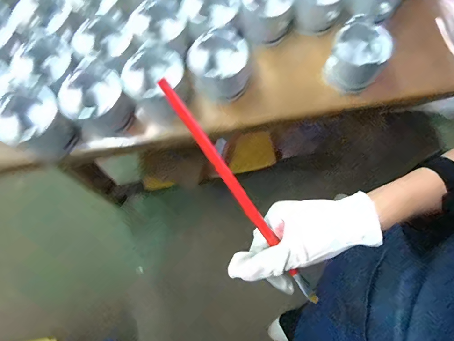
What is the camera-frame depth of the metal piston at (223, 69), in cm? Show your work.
Edges: (219, 28), (219, 102)
Real size across the view: about 12.8 cm
Apparent size = 102 - 28 = 74 px
Focal length: about 320 px
Distance from the camera = focal length * real size / apparent size = 320 * 12.8 / 74 = 55.4 cm
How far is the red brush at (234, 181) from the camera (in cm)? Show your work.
Edges: (159, 79), (315, 302)
Real size across the view: about 23.0 cm
Apparent size = sqrt((315 - 159)^2 + (302 - 79)^2) = 272 px
Distance from the camera = focal length * real size / apparent size = 320 * 23.0 / 272 = 27.1 cm
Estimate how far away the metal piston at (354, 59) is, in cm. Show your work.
Edges: (375, 23), (338, 90)
Real size across the view: about 13.5 cm
Apparent size = sqrt((375 - 338)^2 + (90 - 23)^2) = 77 px
Distance from the camera = focal length * real size / apparent size = 320 * 13.5 / 77 = 56.1 cm
